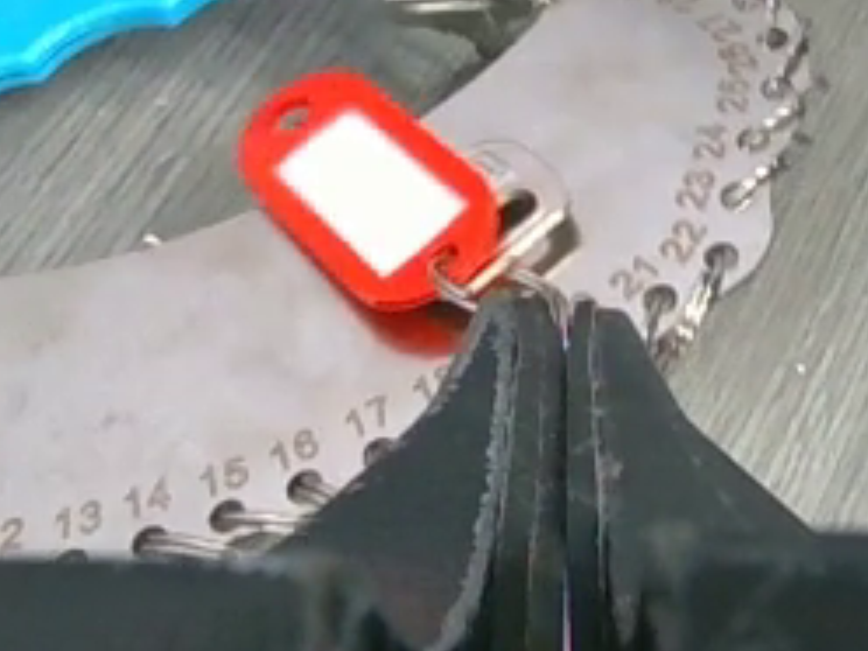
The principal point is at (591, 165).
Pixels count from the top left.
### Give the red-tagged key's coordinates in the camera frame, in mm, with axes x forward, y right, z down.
(177, -28, 4)

